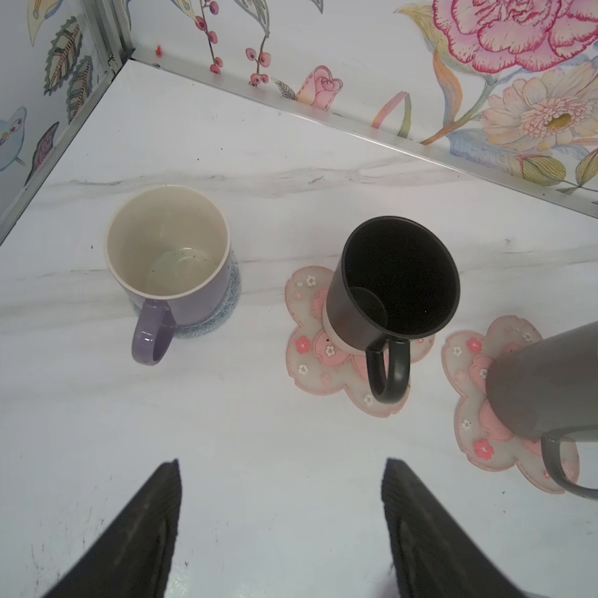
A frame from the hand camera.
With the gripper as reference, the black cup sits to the right.
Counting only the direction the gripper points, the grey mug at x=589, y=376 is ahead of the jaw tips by eleven centimetres.
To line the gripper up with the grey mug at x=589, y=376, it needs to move twenty centimetres to the right.
